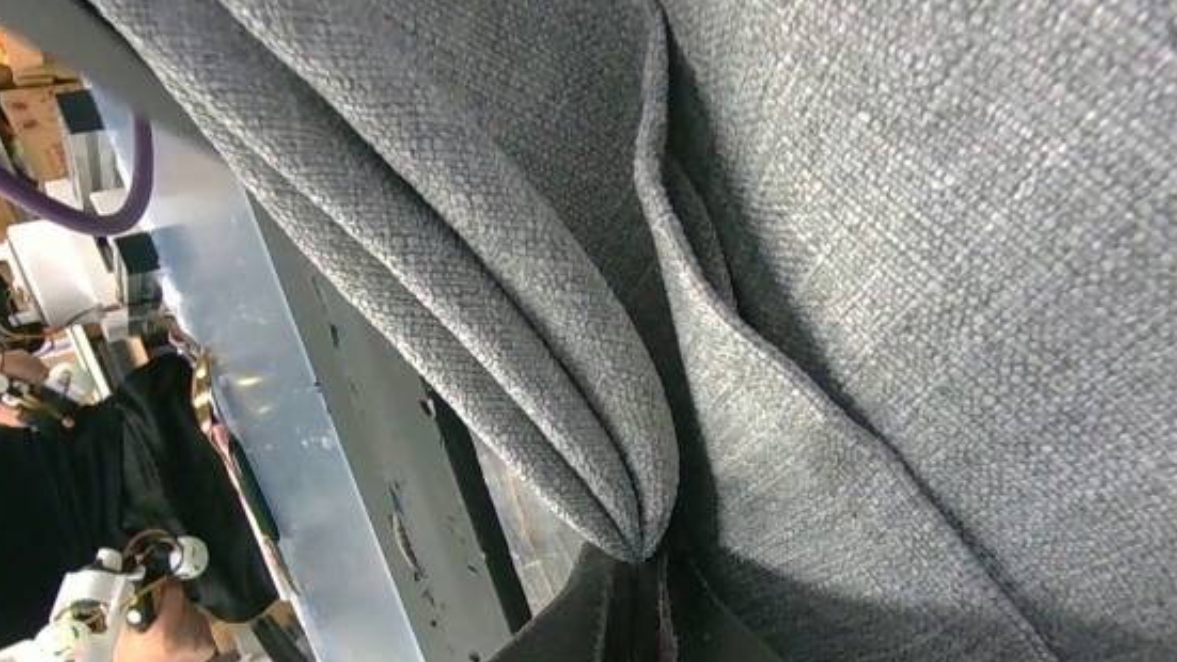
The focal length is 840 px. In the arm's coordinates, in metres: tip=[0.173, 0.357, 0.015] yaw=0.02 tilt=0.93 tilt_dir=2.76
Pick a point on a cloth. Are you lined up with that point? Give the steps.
Cloth: pixel (904, 235)
Spot straight below the gripper: (641, 545)
Offset right in the image ≈ 0.044 m
Offset up in the image ≈ 0.068 m
Image right, in the arm's axes = (cos(yaw), sin(yaw)) = (cos(0.02), sin(0.02)) = (1.000, 0.020)
Image up, in the arm's axes = (-sin(yaw), cos(yaw)) = (-0.020, 1.000)
Move = offset right × image right + offset up × image up = 0.044 × (1.000, 0.020) + 0.068 × (-0.020, 1.000) = (0.043, 0.069) m
Goal = tip + move = (0.173, 0.357) + (0.043, 0.069) = (0.216, 0.426) m
Distance to move = √(0.043² + 0.069²) = 0.081 m
Lined up (within 0.02 m)? 0.081 ≥ 0.02, so no
